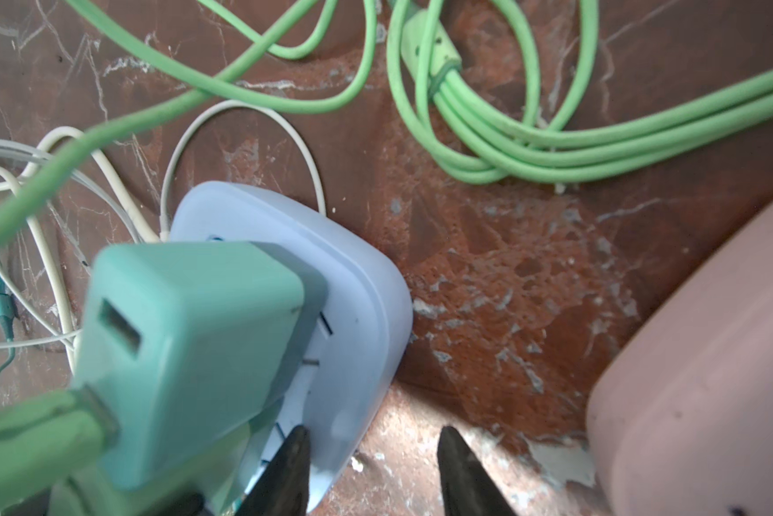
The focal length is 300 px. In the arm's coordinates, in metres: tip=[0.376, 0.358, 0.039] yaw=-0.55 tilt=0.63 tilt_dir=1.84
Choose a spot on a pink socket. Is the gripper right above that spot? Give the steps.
Pink socket: at (701, 369)
Spot straight below the gripper: (367, 439)
Gap right in the image ≈ 0.073 m
Gap up in the image ≈ 0.034 m
Image right, in the arm's axes = (cos(yaw), sin(yaw)) = (cos(-0.55), sin(-0.55)) = (0.853, -0.523)
Image up, in the arm's axes = (-sin(yaw), cos(yaw)) = (0.523, 0.853)
Move = gap right * image right + gap up * image up = 0.073 * (0.853, -0.523) + 0.034 * (0.523, 0.853) = (0.080, -0.009) m
Target = tip + move = (0.376, 0.358) + (0.080, -0.009) = (0.456, 0.349) m
Length of the move = sqrt(0.080^2 + (-0.009)^2) = 0.081 m
Lined up (within 0.02 m)? 0.081 >= 0.02, so no
